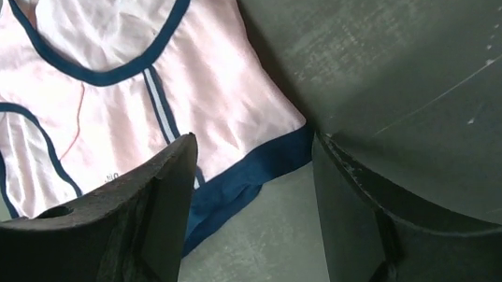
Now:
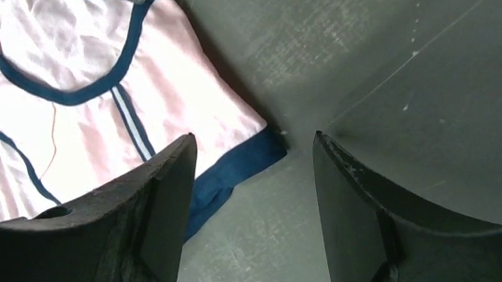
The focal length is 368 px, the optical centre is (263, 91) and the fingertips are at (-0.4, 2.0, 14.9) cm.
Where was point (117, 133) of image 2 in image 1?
[145, 117]
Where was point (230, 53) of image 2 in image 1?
[277, 46]
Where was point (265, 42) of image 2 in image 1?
[319, 37]
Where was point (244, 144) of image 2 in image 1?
[278, 140]
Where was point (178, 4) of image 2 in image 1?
out of view
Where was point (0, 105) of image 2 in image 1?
[29, 81]
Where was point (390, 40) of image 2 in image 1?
[461, 45]
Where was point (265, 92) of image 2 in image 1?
[312, 91]
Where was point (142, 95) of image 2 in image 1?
[175, 80]
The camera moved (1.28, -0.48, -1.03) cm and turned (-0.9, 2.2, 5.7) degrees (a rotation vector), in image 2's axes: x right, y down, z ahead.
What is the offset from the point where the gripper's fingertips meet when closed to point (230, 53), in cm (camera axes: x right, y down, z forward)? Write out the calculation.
In image 1: (277, 46)
Lens distortion: small
Without the rotation = (277, 46) rotated by (0.9, -2.2, -5.7) degrees = (258, 40)
Disparity in x = 258 - 230 = 28 px
Pixels from centre = 258 - 263 = -5 px
Depth = (focal length × move right - pixels from centre × move ahead) / disparity = (368 × 1.28 - (-5) × (-1.03)) / 28 = (471.04 - 5.15) / 28 = 465.89 / 28 = 16.6 cm
Right of the camera = (x - centre x) × depth / focal length = (230 - 263) × 16.6 / 368 = -1.5 cm
Down from the camera = (y - centre y) × depth / focal length = (53 - 91) × 16.6 / 368 = -1.7 cm
Offset = (right, down, depth) - fingertips = (-1.5, -1.7, 16.6) - (-0.4, 2.0, 14.9) = (-1.1, -3.7, 1.7) cm
If I closed now, would that point be between the fingertips? no
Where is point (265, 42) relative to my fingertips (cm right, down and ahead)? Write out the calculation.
In image 1: (319, 37)
Lens distortion: small
Without the rotation = (319, 37) rotated by (0.9, -2.2, -5.7) degrees = (299, 27)
Disparity in x = 299 - 265 = 34 px
Pixels from centre = 299 - 263 = 36 px
Depth = (focal length × move right - pixels from centre × move ahead) / disparity = (368 × 1.28 - 36 × (-1.03)) / 34 = (471.04 - (-37.08)) / 34 = 508.12 / 34 = 14.9 cm
Right of the camera = (x - centre x) × depth / focal length = (265 - 263) × 14.9 / 368 = 0.1 cm
Down from the camera = (y - centre y) × depth / focal length = (42 - 91) × 14.9 / 368 = -2.0 cm
Offset = (right, down, depth) - fingertips = (0.1, -2.0, 14.9) - (-0.4, 2.0, 14.9) = (0.5, -4.0, 0.0) cm
If I closed now, would that point be between the fingertips? no
